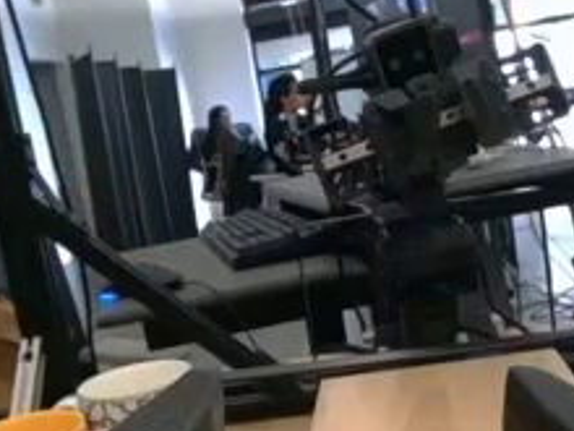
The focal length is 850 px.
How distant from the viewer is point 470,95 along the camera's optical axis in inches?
22.71

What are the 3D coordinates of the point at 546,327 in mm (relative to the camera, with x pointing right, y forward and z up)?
(264, 849, -114)

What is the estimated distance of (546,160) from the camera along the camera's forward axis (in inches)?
46.99

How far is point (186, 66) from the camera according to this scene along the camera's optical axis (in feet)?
15.025

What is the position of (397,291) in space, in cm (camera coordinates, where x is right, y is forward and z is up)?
(10.0, 75.5, -6.9)

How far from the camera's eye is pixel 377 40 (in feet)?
2.027

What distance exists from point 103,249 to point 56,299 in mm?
63

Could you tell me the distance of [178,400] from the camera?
3.65 inches

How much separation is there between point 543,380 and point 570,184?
3.662 ft

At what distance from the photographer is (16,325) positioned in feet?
2.560

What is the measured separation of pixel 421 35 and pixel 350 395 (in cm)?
27.6

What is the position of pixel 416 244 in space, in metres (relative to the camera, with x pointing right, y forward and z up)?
(0.113, 0.740, -0.026)

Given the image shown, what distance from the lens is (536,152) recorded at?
1.324 m

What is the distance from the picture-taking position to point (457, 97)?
22.80 inches

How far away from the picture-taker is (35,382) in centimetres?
74.9
